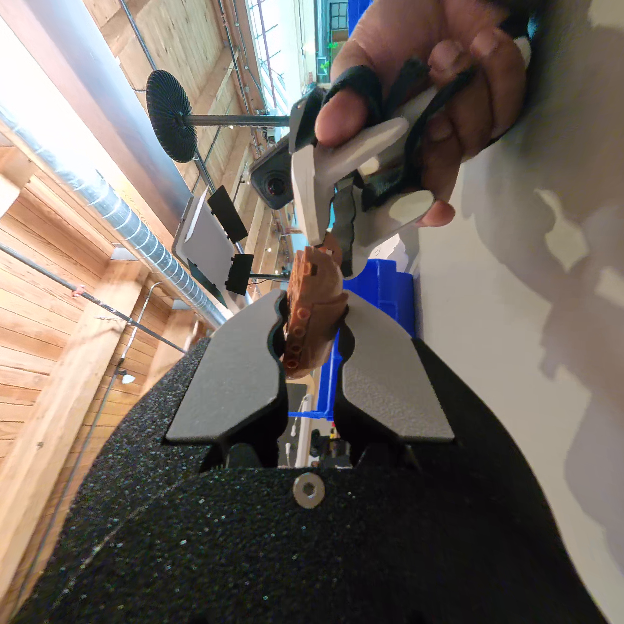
* **more remote of point [186, 51] and the small brown brick-built model at [312, 304]:** point [186, 51]
* **point [8, 296] camera range (metres):** 2.01
* **the small brown brick-built model at [312, 304]–point [186, 51] distance (metres):** 5.74
* **point [534, 108]–point [19, 189] distance (metres):** 2.68
* **front-most of point [28, 45], point [534, 108]:** point [534, 108]
* **point [8, 296] → point [28, 45] length (metres):** 1.66
* **lens-to-point [532, 339] distance (metres):** 0.13
* **point [15, 433] vs point [19, 189] nearer camera:** point [19, 189]
